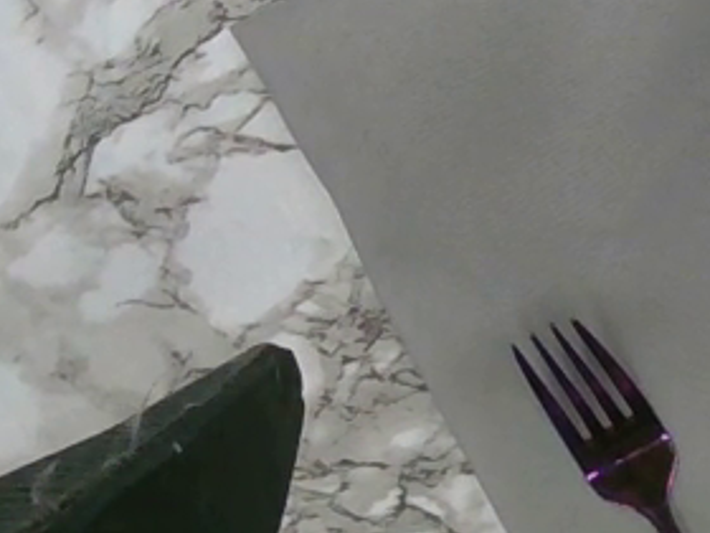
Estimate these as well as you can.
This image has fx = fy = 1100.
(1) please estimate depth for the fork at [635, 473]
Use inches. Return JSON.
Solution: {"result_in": 11}
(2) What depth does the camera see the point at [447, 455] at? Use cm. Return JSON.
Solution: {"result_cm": 30}
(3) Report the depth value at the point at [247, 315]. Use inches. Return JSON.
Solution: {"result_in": 12}
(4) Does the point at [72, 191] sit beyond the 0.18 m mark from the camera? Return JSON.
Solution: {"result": true}
